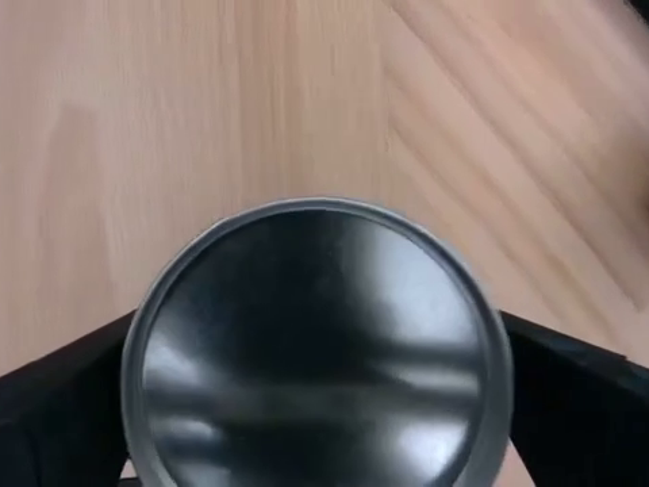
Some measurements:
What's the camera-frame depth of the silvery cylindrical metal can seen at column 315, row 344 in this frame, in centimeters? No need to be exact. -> about 8 cm
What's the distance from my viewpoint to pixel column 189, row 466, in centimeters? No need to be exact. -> about 7 cm
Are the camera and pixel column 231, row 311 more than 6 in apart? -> no
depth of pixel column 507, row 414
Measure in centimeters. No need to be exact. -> about 8 cm
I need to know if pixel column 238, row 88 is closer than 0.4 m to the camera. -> yes
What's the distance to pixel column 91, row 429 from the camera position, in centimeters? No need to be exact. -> about 7 cm
